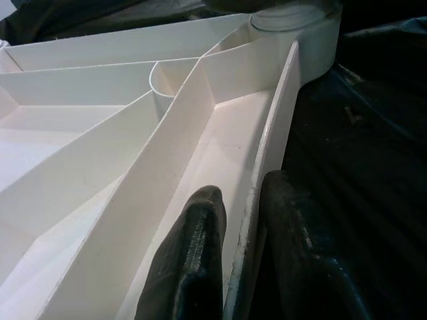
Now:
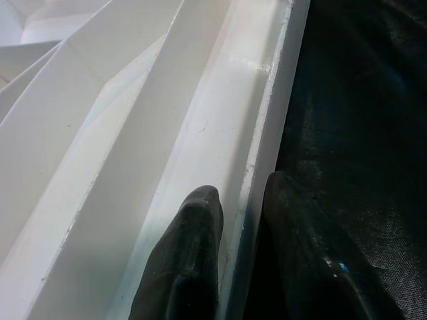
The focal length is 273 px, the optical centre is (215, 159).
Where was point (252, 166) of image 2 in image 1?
moved
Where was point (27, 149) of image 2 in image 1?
out of view
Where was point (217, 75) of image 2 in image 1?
hidden
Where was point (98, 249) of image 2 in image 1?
out of view
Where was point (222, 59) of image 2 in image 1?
hidden
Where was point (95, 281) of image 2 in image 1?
out of view
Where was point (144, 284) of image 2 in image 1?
on the gripper
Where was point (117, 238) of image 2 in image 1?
out of view
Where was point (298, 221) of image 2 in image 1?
on the gripper
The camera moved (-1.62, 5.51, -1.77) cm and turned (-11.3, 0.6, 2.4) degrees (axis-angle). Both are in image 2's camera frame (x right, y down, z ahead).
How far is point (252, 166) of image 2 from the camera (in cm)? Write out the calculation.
Match in image 1: it moved, so can't triangulate
Depth ≈ 9.3 cm
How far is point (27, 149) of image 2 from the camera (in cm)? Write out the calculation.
Match in image 1: out of view, so can't triangulate
Depth ≈ 16.7 cm
